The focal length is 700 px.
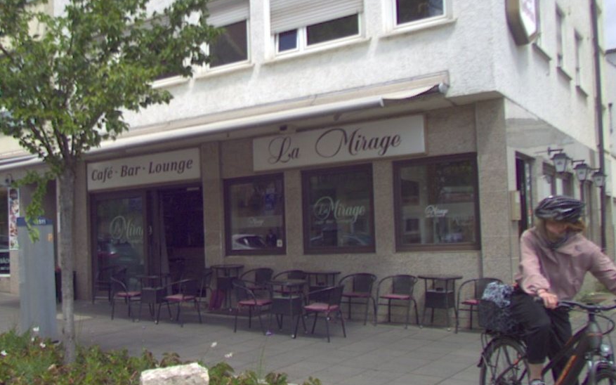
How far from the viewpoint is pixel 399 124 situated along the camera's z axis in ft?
36.8

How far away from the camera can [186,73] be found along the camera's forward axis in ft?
25.0

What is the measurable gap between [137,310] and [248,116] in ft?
13.3

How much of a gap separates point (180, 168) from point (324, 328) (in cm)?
463

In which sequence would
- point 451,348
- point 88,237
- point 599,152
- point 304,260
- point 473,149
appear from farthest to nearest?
point 599,152 > point 88,237 > point 304,260 > point 473,149 > point 451,348

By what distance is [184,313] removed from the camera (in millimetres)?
11322

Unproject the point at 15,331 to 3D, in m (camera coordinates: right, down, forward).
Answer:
(-4.16, 1.94, 9.44)

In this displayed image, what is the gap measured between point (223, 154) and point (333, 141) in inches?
85.9

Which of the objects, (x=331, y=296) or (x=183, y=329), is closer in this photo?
(x=183, y=329)

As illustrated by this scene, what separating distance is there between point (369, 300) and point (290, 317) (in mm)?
1399

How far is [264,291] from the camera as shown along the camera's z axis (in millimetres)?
12217

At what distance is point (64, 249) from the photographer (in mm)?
6815

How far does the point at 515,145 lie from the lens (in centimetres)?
1069

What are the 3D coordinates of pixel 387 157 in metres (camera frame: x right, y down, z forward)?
(1.16, -0.53, 11.35)

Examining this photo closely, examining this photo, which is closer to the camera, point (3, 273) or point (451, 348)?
point (451, 348)

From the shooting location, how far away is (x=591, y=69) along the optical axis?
1757cm

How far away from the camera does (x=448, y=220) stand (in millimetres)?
12856

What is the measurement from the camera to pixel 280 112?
10743mm

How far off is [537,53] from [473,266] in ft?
12.8

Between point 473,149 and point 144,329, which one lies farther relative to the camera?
point 473,149

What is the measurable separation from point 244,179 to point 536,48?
510cm

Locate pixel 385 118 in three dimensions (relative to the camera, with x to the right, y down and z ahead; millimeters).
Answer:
(1134, -1097, 11310)

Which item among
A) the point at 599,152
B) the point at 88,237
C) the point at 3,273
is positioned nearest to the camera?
the point at 88,237
